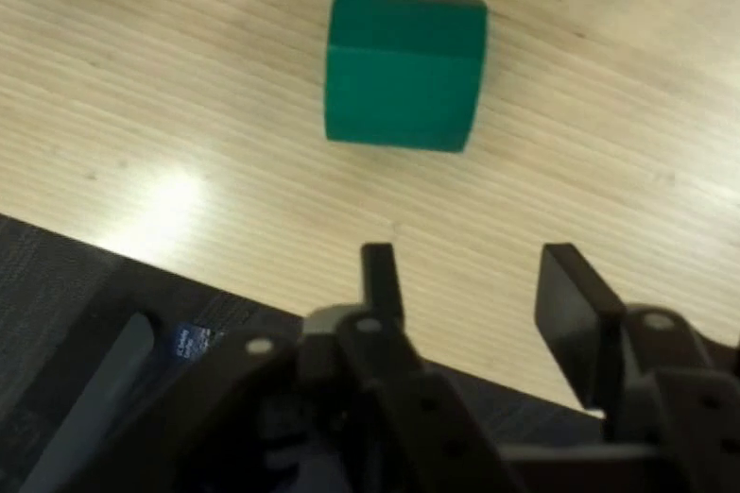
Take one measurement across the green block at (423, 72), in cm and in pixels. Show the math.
Actual size: about 3.7 cm
Edge pixels: (325, 62), (482, 78)
Size in the image = sqrt((482 - 325)^2 + (78 - 62)^2) = 158 px
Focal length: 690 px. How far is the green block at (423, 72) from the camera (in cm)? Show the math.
Depth = focal length * actual size / size in the image = 690 * 3.7 / 158 = 16.2 cm
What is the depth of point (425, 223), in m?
0.226
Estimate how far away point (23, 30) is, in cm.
20.6
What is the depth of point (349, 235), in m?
0.230
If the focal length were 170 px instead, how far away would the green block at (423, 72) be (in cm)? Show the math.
Depth = focal length * actual size / size in the image = 170 * 3.7 / 158 = 4.0 cm
